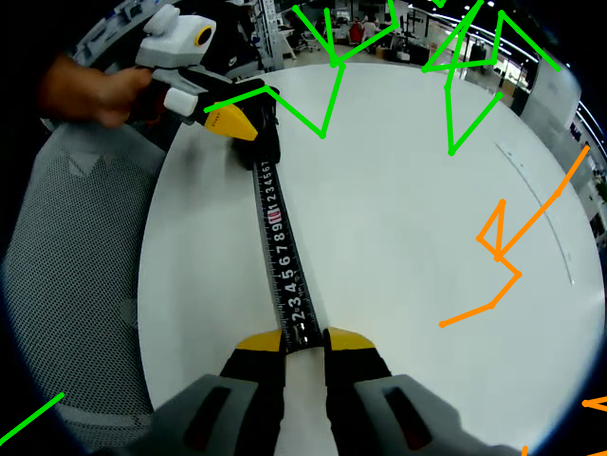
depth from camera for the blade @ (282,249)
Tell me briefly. 14.1 cm or so.
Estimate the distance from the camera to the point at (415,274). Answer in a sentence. I'd say 13.6 cm.
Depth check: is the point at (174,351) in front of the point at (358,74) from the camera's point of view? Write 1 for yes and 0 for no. 1
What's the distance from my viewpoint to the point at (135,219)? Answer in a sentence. I'd estimate 20.2 cm.
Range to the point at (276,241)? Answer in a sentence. The camera is 14.5 cm from the point at (276,241).
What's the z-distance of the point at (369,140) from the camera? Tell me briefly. Depth: 21.5 cm.
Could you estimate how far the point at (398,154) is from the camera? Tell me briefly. Depth: 19.9 cm.
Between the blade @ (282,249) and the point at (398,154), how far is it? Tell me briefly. Approximately 17.1 cm.
